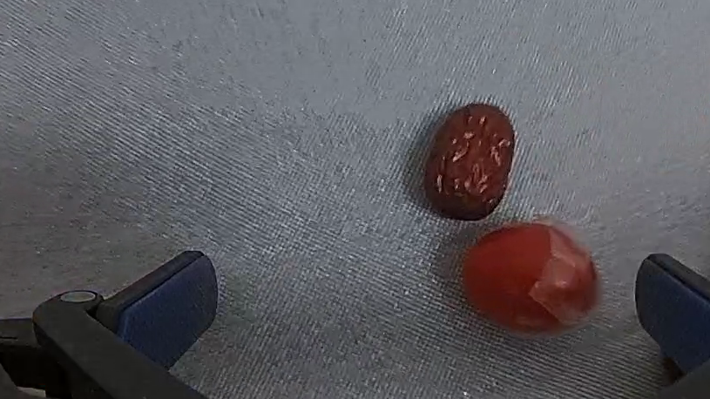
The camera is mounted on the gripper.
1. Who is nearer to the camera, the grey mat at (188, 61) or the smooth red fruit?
the smooth red fruit
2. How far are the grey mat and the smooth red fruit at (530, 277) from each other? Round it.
roughly 11 cm
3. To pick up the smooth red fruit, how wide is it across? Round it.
roughly 3 cm
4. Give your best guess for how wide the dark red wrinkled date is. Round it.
roughly 2 cm
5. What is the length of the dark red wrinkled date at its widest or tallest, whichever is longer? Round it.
roughly 3 cm
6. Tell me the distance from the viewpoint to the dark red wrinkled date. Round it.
roughly 17 cm
